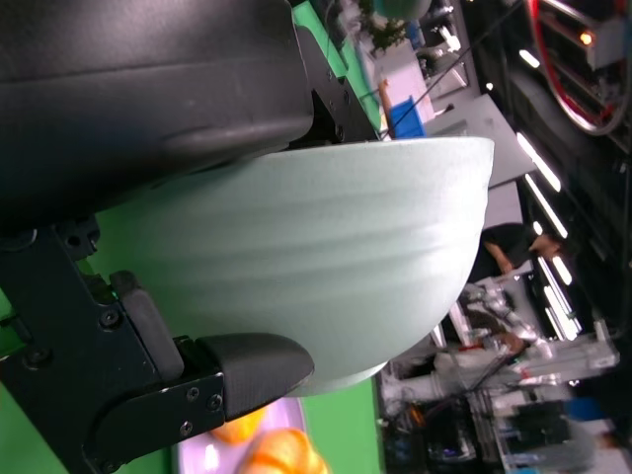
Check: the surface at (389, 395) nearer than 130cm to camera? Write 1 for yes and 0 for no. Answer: 0
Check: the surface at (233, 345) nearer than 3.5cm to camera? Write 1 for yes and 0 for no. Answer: 0
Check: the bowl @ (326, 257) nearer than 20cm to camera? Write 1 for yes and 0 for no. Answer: 1
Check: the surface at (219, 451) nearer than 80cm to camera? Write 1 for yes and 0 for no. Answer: 1
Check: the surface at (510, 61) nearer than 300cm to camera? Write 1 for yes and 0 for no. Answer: 0
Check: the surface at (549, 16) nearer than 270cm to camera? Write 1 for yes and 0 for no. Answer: 0
